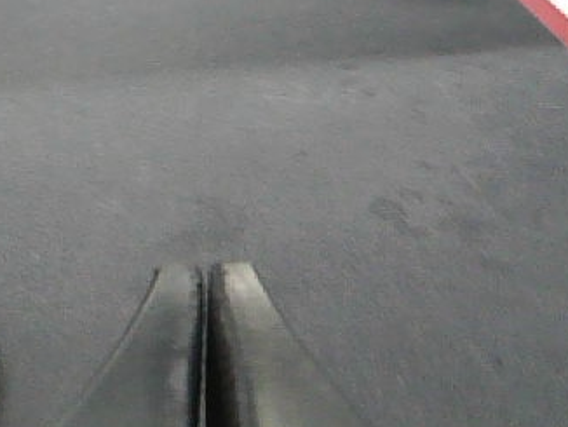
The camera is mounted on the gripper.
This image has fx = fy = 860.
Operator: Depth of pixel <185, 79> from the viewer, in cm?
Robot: 68.2 centimetres.
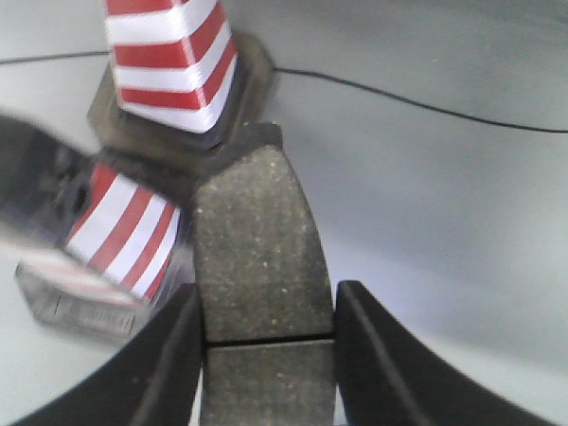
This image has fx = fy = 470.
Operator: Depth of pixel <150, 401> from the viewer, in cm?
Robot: 8.5 centimetres.
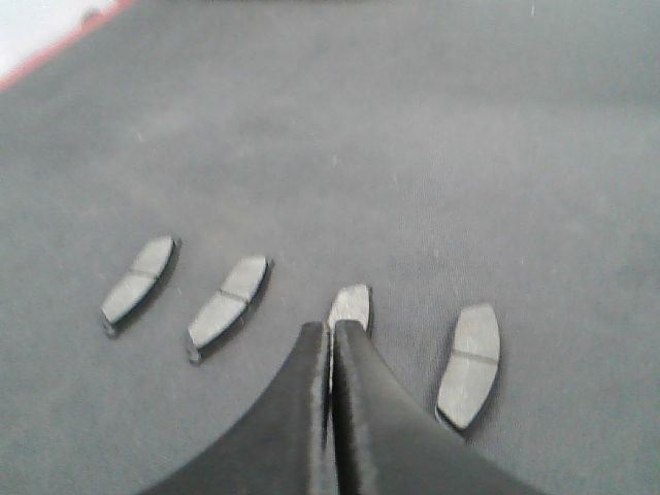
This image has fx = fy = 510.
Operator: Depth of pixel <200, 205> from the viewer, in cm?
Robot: 56.4 centimetres.
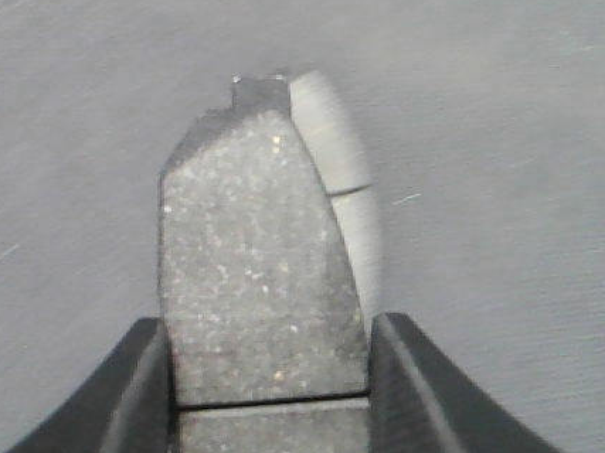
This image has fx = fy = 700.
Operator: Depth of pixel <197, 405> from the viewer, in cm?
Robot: 11.3 centimetres.
